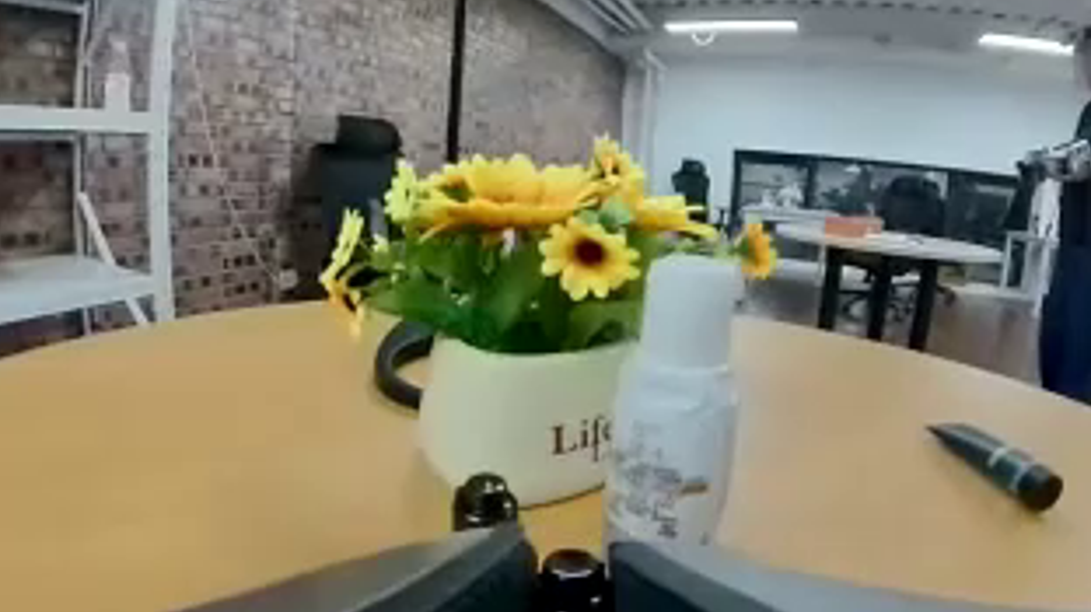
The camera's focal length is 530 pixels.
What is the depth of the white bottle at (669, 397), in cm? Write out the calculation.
Actual span ≈ 3.5 cm
Edge pixels: (617, 393), (736, 404)
Span in pixels = √((736 - 617)² + (404 - 393)²) = 120 px
Distance = focal length · actual span / span in pixels = 530 · 3.5 / 120 = 15.5 cm
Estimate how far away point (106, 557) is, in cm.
16.7
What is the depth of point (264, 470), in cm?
25.7
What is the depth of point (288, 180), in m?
2.276
